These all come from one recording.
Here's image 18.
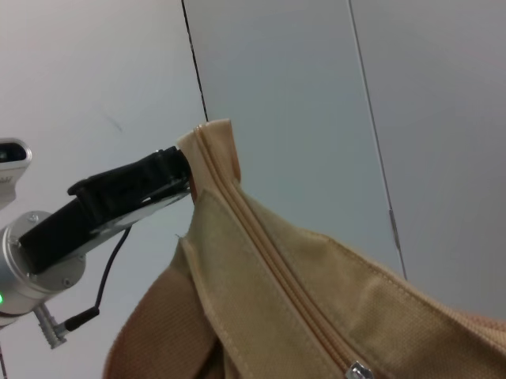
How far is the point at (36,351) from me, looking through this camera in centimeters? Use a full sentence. In this image, the depth of the point at (36,351) is roughly 75.2 centimeters.
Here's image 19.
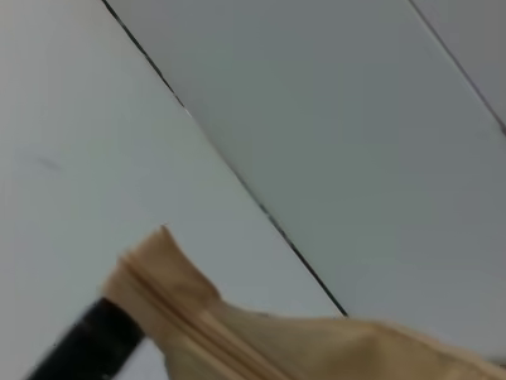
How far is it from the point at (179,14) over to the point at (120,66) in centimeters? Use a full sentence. The estimated distance from the point at (120,66) to the point at (179,14) is 13.1 centimeters.
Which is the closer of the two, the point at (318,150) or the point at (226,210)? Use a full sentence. Of the two, the point at (318,150) and the point at (226,210), the one nearest the camera is the point at (318,150).
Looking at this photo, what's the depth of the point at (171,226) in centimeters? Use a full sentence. Relative to the camera, the point at (171,226) sits at a depth of 85.0 centimeters.
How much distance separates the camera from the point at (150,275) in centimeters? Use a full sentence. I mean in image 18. Relative to the camera, the point at (150,275) sits at a depth of 82.8 centimeters.
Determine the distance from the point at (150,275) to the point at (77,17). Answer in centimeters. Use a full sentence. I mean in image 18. The point at (77,17) lies at a distance from the point at (150,275) of about 44.6 centimeters.
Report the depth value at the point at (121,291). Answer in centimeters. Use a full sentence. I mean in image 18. Measured from the camera, the point at (121,291) is 80.7 centimeters away.
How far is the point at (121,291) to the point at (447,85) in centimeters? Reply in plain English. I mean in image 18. Straight-line distance, the point at (121,291) to the point at (447,85): 60.0 centimeters.
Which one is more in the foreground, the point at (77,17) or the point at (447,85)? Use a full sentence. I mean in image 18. Of the point at (77,17) and the point at (447,85), nearest the camera position is the point at (447,85).
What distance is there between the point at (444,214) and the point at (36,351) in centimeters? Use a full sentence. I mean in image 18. The Euclidean distance from the point at (444,214) to the point at (36,351) measures 63.6 centimeters.
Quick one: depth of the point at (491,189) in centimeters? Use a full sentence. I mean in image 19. The camera sees the point at (491,189) at a depth of 56.3 centimeters.
